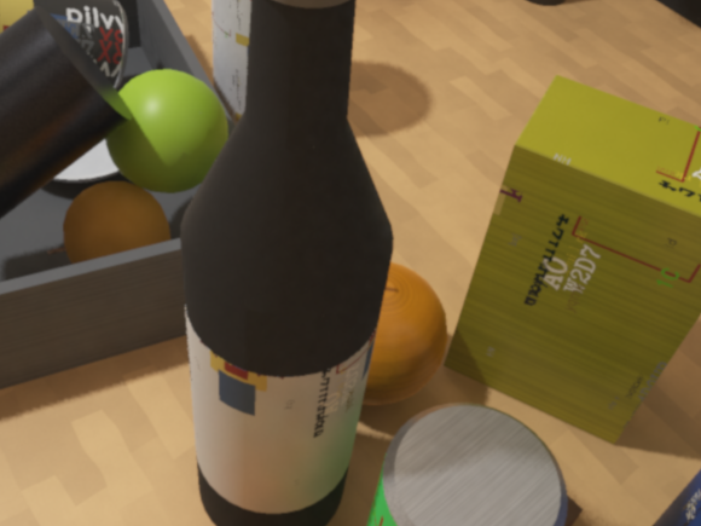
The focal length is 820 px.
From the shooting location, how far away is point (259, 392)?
30.2 centimetres

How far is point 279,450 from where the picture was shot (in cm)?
33.2

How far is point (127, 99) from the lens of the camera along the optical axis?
1.499ft

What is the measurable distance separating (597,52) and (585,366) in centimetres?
41.1

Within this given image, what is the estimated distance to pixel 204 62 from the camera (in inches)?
26.42

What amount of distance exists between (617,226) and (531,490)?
12.6 centimetres

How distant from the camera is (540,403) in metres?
0.469

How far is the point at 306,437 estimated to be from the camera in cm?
32.8

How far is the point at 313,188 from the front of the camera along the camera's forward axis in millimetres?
250

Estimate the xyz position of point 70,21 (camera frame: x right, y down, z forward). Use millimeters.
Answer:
(-183, -158, 535)

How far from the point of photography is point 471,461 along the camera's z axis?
1.061 ft

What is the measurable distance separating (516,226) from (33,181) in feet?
0.793

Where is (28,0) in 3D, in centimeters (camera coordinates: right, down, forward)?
(-20.6, -16.7, 52.4)

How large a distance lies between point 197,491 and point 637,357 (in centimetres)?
23.5

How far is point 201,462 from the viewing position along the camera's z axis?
14.89 inches

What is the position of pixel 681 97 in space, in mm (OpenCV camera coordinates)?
(290, -145, 710)
